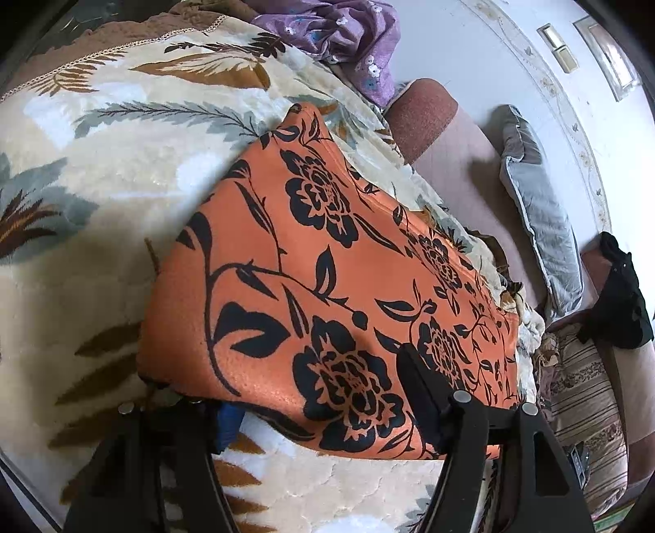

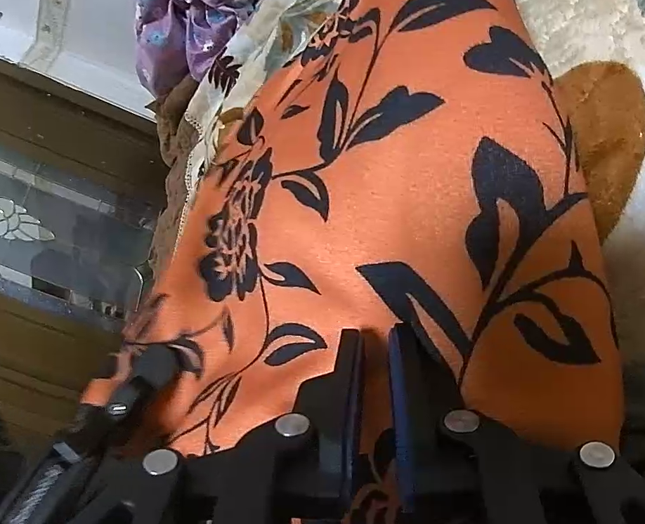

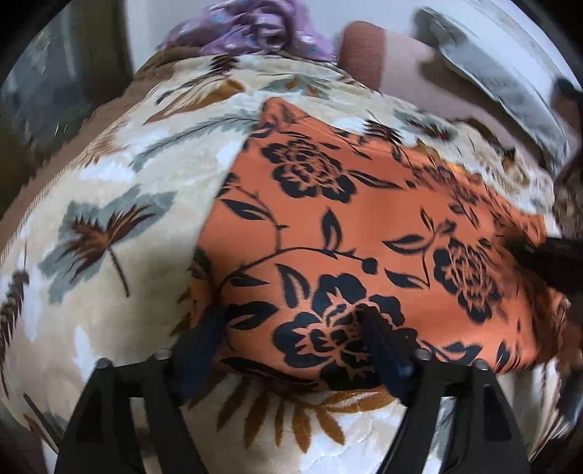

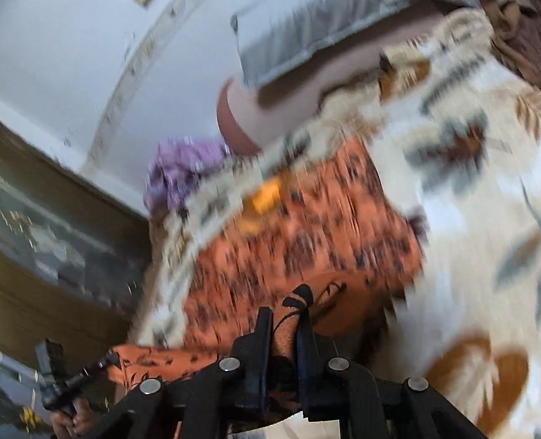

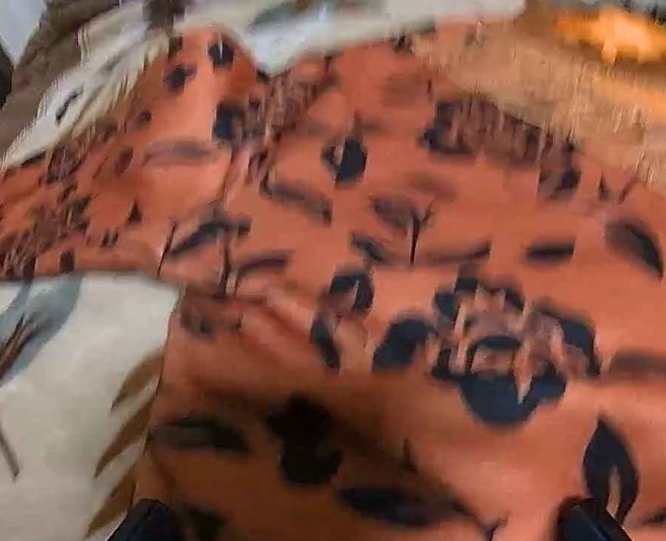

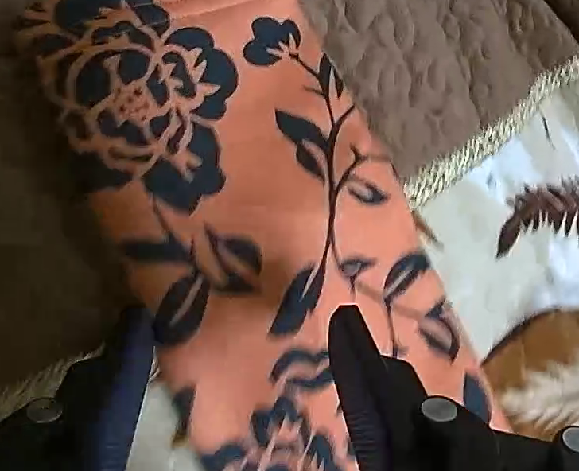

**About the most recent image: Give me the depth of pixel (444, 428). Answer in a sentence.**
Along the camera's viewing axis, pixel (444, 428) is 0.078 metres out.

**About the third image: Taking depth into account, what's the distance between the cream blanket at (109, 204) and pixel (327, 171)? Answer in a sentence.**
Taking depth into account, the cream blanket at (109, 204) and pixel (327, 171) are 0.208 metres apart.

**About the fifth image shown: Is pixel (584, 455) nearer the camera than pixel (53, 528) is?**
Yes.

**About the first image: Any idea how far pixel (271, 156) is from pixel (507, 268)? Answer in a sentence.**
The distance separating pixel (271, 156) and pixel (507, 268) is roughly 0.613 metres.

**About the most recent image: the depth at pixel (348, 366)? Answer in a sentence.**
Relative to the camera, pixel (348, 366) sits at a depth of 0.108 metres.

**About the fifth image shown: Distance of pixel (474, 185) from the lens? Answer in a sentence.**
Pixel (474, 185) lies at roughly 0.173 metres from the camera.

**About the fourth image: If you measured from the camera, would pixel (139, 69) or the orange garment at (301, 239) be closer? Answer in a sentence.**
Depth-wise, of pixel (139, 69) and the orange garment at (301, 239), the nearer is the orange garment at (301, 239).

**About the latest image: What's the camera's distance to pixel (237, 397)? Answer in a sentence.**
The picture puts pixel (237, 397) at a depth of 0.141 metres.

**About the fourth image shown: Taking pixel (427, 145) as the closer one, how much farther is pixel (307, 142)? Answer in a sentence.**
The depth of pixel (307, 142) exceeds that of pixel (427, 145) by 0.247 metres.

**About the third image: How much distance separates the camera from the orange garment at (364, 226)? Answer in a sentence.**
Along the camera's viewing axis, the orange garment at (364, 226) is 0.141 metres out.

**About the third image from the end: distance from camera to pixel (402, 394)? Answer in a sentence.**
From where the picture was taken, pixel (402, 394) is about 0.059 metres away.

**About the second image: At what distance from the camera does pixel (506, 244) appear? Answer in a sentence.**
Pixel (506, 244) has a depth from the camera of 0.094 metres.

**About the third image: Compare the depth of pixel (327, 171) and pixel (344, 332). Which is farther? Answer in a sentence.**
As for pixel (327, 171) and pixel (344, 332), the farther away is pixel (327, 171).

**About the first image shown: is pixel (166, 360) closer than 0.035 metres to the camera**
No.

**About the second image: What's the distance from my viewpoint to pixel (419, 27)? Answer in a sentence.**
The camera sees pixel (419, 27) at a depth of 0.122 metres.

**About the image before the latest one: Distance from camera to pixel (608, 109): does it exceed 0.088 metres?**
Yes.

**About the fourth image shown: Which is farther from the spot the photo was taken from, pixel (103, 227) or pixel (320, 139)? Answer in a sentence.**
In terms of distance to the camera, between pixel (103, 227) and pixel (320, 139) the larger belongs to pixel (103, 227).

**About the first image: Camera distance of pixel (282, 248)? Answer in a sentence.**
Along the camera's viewing axis, pixel (282, 248) is 0.119 metres out.

